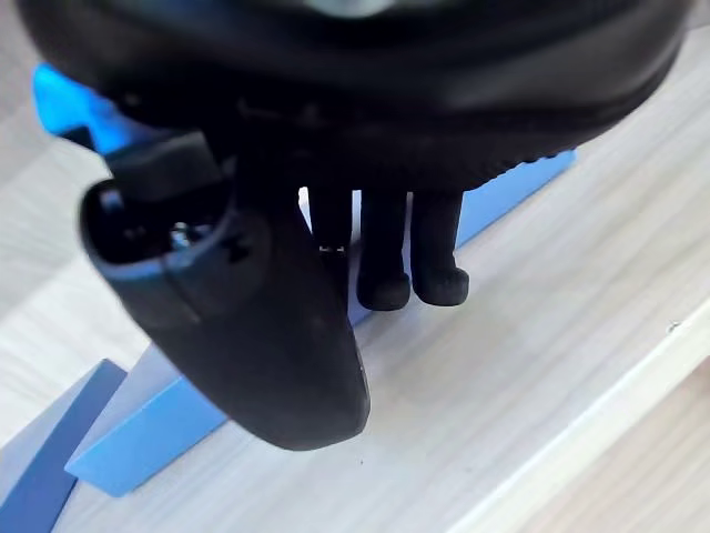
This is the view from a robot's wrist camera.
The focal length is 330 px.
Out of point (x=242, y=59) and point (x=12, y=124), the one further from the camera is point (x=12, y=124).
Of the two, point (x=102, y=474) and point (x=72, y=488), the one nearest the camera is point (x=102, y=474).
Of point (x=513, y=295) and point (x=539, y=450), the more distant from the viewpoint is point (x=513, y=295).
